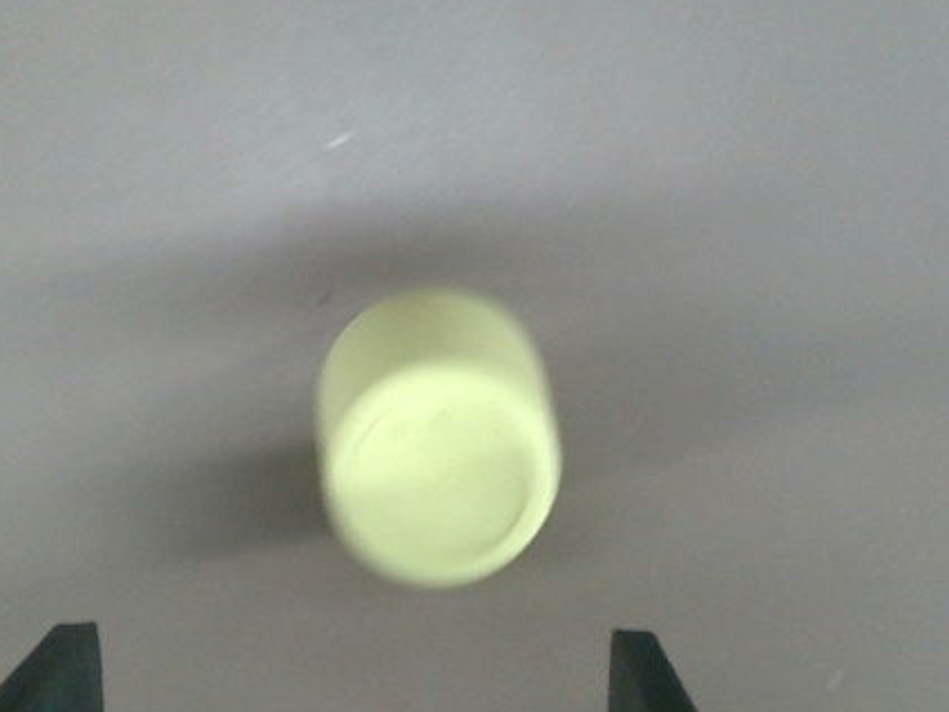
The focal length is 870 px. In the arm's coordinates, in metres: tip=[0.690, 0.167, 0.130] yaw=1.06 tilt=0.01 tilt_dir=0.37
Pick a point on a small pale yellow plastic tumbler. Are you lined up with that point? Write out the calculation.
Small pale yellow plastic tumbler: pixel (438, 436)
Going straight down, the gripper lands at: (373, 550)
Error right in the picture ≈ 0.015 m
Error up in the picture ≈ 0.030 m
Picture right, in the arm's axes = (cos(yaw), sin(yaw)) = (cos(1.06), sin(1.06)) = (0.489, 0.872)
Picture up, in the arm's axes = (-sin(yaw), cos(yaw)) = (-0.872, 0.489)
Move = error right × picture right + error up × picture up = 0.015 × (0.489, 0.872) + 0.030 × (-0.872, 0.489) = (-0.019, 0.028) m
New position = tip + move = (0.690, 0.167) + (-0.019, 0.028) = (0.671, 0.195) m
Distance to move = √((-0.019)² + 0.028²) = 0.034 m
Lined up (within 0.02 m)? 0.034 ≥ 0.02, so no
